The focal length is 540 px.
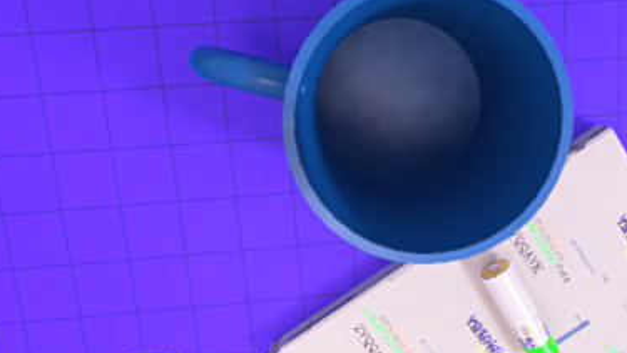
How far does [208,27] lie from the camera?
238mm

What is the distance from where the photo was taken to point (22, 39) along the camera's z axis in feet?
0.804

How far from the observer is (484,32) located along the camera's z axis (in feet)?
0.579

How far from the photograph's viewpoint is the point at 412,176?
241mm

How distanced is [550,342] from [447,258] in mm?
117

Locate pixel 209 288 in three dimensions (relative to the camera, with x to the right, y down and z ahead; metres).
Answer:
(-0.047, 0.052, 0.262)

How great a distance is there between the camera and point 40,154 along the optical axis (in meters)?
0.254

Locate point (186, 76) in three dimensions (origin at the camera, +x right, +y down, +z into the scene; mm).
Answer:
(-54, -44, 243)

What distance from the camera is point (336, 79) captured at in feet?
0.770

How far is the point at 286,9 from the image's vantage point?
23.4cm

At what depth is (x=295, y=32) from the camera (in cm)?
23.6

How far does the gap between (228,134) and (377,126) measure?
0.067 metres

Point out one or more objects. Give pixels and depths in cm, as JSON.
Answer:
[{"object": "battery", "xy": [520, 313], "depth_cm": 22.5}, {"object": "mug", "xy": [418, 116], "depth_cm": 23.5}]

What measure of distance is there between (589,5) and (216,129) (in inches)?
6.93
